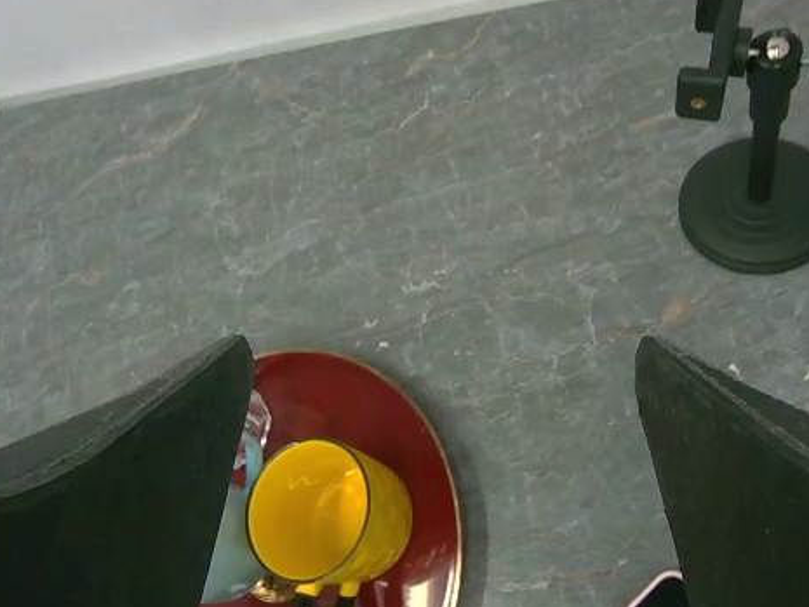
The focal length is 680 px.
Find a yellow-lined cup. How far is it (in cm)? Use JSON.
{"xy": [327, 517], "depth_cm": 48.4}
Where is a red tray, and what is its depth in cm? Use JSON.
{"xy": [320, 393], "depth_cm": 55.5}
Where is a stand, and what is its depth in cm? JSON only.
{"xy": [761, 202], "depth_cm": 49.1}
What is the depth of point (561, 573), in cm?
44.7
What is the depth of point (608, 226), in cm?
54.4
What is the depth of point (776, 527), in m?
0.086
